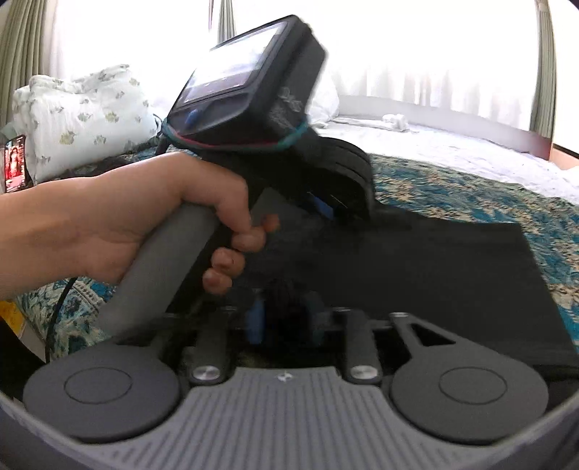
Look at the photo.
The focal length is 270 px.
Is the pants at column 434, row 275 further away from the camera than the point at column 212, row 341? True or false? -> True.
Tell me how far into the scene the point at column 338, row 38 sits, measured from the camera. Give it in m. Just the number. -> 1.41
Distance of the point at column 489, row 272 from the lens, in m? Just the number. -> 0.20
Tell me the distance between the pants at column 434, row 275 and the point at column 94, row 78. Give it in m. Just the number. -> 1.01
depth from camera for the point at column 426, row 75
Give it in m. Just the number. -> 1.30
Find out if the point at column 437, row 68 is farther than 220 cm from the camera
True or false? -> False.
